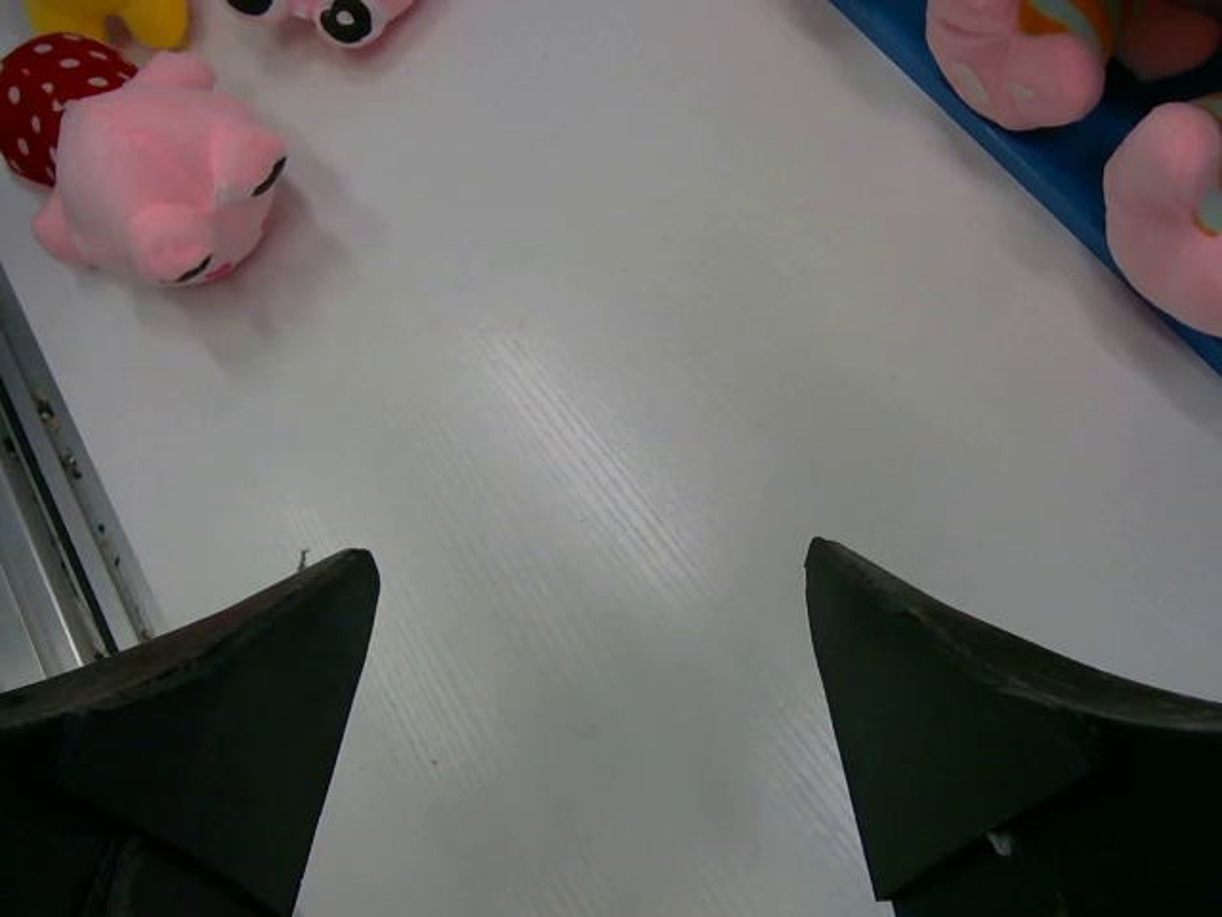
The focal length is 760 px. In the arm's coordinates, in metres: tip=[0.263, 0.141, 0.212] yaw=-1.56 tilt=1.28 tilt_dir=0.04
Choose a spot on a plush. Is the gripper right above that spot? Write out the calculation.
Plush: pixel (159, 167)
Going straight down, the gripper lands at: (649, 681)
Gap right in the image ≈ -0.221 m
Gap up in the image ≈ 0.226 m
Image right, in the arm's axes = (cos(yaw), sin(yaw)) = (cos(-1.56), sin(-1.56)) = (0.011, -1.000)
Image up, in the arm's axes = (-sin(yaw), cos(yaw)) = (1.000, 0.011)
Move = gap right × image right + gap up × image up = -0.221 × (0.011, -1.000) + 0.226 × (1.000, 0.011) = (0.224, 0.223) m
Target = tip + move = (0.263, 0.141) + (0.224, 0.223) = (0.487, 0.364) m
Length of the move = √(0.224² + 0.223²) = 0.316 m
Lined up (within 0.02 m)? 0.316 ≥ 0.02, so no
